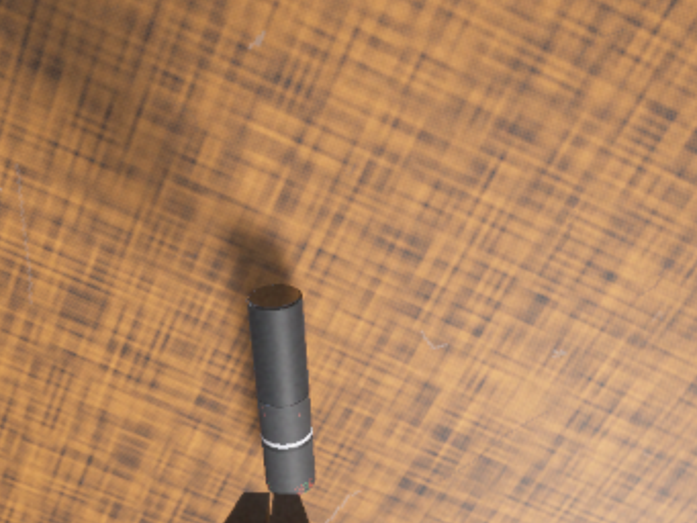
Prompt: How much distance separates the camera from the battery located at (283, 387)?
A. 3.3 cm B. 14.2 cm C. 6.9 cm
Response: B.

Prompt: camera to the point at (66, 252) distance pls
A. 8.6 cm B. 5.1 cm C. 14.4 cm D. 3.0 cm
Response: C.

Prompt: Estimate the real-world distance between the battery located at (283, 387) and the point at (599, 250).
A. 14.1 cm B. 6.5 cm C. 3.0 cm D. 30.8 cm
Response: B.

Prompt: Which is at less depth: the point at (671, 507) or the point at (317, 13)?
A. the point at (317, 13) B. the point at (671, 507)
Response: A.

Prompt: What's the spatial distance between the point at (671, 507) and the point at (311, 381)?
A. 8.4 cm B. 4.7 cm
Response: A.

Prompt: What's the distance from my viewpoint to the point at (599, 250)?
A. 20.4 cm B. 30.2 cm C. 13.8 cm D. 9.4 cm
Response: C.

